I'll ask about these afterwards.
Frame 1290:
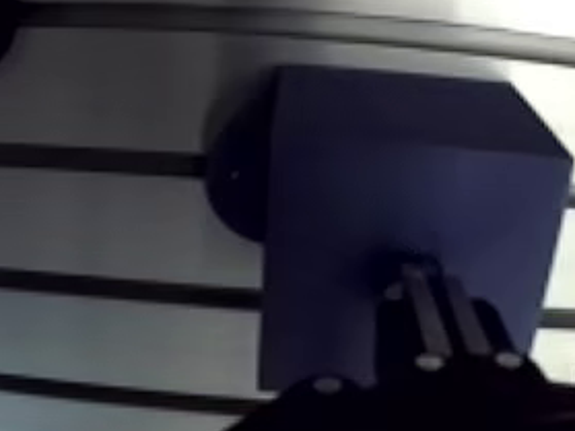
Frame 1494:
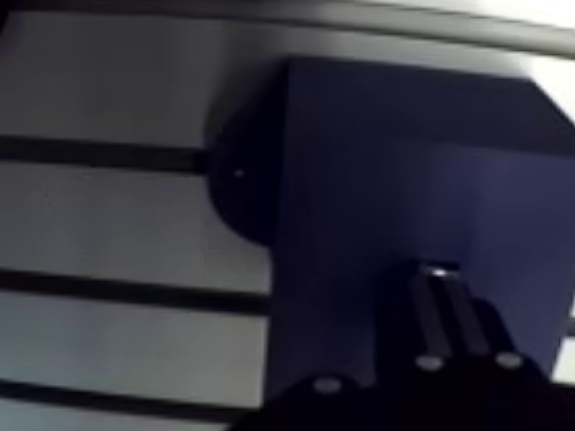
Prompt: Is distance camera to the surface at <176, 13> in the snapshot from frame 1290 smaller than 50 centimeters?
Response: Yes.

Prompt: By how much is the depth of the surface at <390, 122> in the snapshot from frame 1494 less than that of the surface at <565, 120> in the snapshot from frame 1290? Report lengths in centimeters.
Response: 7.3 centimeters.

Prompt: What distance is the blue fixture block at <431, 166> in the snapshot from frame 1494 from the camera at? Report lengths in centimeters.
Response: 16.9 centimeters.

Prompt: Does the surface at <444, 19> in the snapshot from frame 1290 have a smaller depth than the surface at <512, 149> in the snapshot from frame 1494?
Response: No.

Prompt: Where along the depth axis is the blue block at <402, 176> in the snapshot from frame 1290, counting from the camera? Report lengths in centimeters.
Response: 18.6 centimeters.

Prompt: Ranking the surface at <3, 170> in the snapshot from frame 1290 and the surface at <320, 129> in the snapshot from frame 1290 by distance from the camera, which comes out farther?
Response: The surface at <3, 170> in the snapshot from frame 1290.

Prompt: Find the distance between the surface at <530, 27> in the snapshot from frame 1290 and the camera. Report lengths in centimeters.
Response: 23.8 centimeters.

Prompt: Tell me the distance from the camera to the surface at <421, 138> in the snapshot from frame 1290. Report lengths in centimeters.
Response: 18.7 centimeters.

